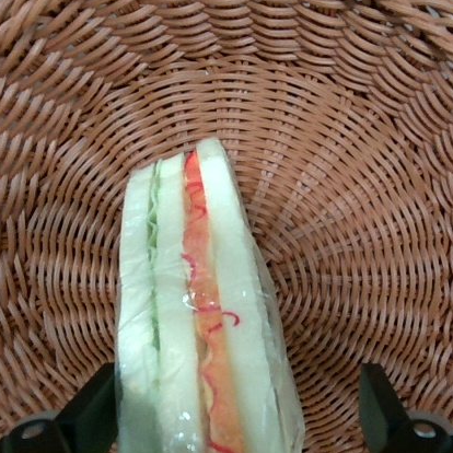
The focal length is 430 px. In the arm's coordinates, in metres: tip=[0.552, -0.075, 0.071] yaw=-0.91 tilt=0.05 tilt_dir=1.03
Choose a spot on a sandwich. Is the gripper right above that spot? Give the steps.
Sandwich: pixel (204, 352)
Where the gripper would land: (246, 373)
Error right in the picture ≈ -0.013 m
Error up in the picture ≈ 0.016 m
Picture right, in the arm's axes = (cos(yaw), sin(yaw)) = (cos(-0.91), sin(-0.91)) = (0.614, -0.790)
Picture up, in the arm's axes = (-sin(yaw), cos(yaw)) = (0.790, 0.614)
Move = error right * picture right + error up * picture up = -0.013 * (0.614, -0.790) + 0.016 * (0.790, 0.614) = (0.005, 0.020) m
Goal = tip + move = (0.552, -0.075) + (0.005, 0.020) = (0.557, -0.055) m
Length of the move = sqrt(0.005^2 + 0.020^2) = 0.021 m
Lined up (within 0.02 m)? 0.021 >= 0.02, so no
